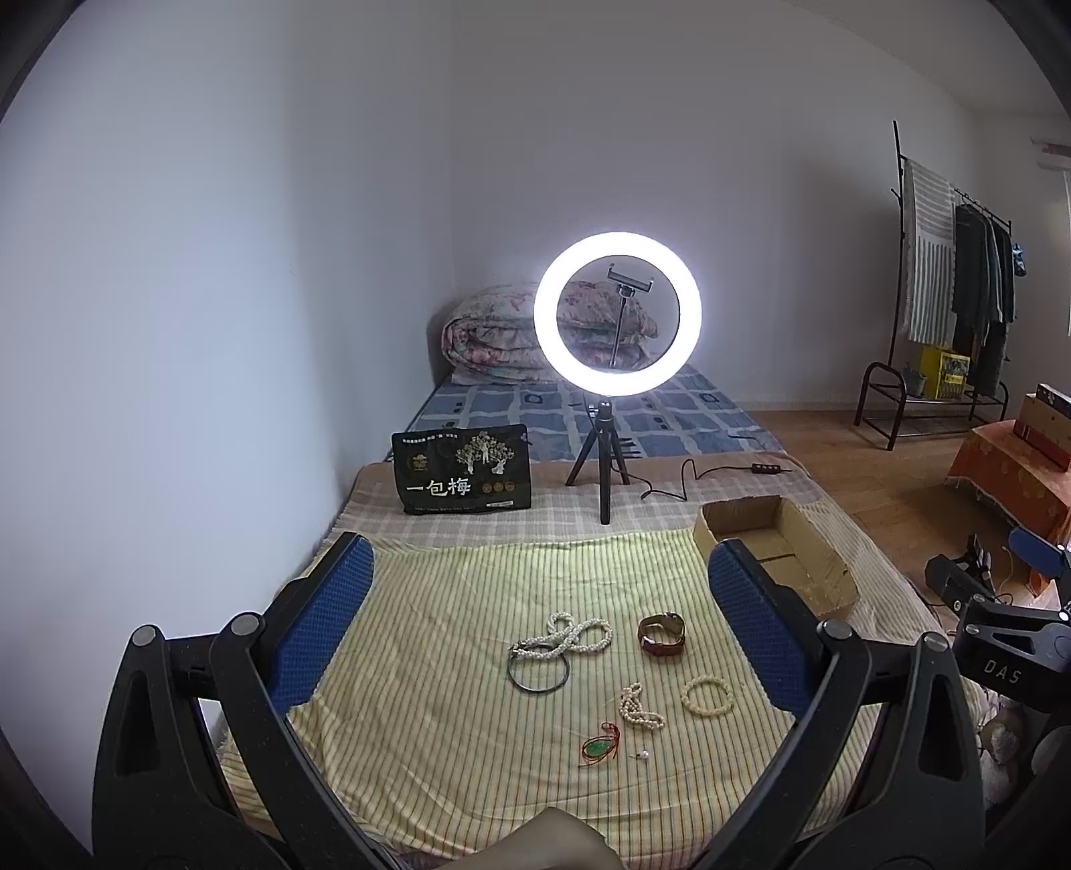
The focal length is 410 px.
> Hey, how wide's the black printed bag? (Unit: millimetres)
about 150 millimeters
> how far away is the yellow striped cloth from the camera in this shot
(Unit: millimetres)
about 507 millimeters
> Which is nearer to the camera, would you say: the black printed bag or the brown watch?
the brown watch
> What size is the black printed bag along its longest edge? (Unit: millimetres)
about 238 millimeters
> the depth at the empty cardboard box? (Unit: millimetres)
about 543 millimeters
